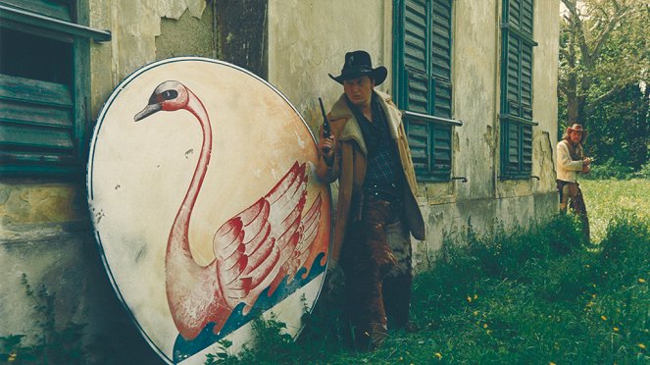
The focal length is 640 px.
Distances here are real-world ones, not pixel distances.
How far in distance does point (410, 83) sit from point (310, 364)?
3071 millimetres

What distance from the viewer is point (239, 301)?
3.46 meters

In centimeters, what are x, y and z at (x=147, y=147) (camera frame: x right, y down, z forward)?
(-83, -16, 300)

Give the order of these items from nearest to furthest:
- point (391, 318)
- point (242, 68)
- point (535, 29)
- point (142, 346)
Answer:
point (142, 346), point (242, 68), point (391, 318), point (535, 29)

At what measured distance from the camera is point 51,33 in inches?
114

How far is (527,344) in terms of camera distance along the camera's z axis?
12.4 ft

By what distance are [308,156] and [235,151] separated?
0.65 meters

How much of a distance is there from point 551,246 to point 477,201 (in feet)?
5.19

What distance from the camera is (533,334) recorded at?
4.08 m

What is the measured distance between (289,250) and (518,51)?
636cm

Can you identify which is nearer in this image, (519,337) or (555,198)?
(519,337)

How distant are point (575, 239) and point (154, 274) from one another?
7202 millimetres

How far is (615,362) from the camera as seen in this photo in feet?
11.3

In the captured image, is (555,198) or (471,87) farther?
(555,198)

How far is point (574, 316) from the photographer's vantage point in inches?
184

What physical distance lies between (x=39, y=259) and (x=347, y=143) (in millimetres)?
1963

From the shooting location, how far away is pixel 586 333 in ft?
13.5

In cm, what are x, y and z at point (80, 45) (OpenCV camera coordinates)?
(-116, -65, 304)

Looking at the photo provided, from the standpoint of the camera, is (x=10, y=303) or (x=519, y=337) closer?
(x=10, y=303)

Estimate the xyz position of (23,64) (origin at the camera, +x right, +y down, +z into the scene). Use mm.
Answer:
(-1417, -555, 3004)

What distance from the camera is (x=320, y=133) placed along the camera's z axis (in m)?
4.07

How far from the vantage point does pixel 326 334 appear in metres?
4.06

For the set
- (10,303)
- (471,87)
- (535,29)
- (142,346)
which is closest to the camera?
(10,303)
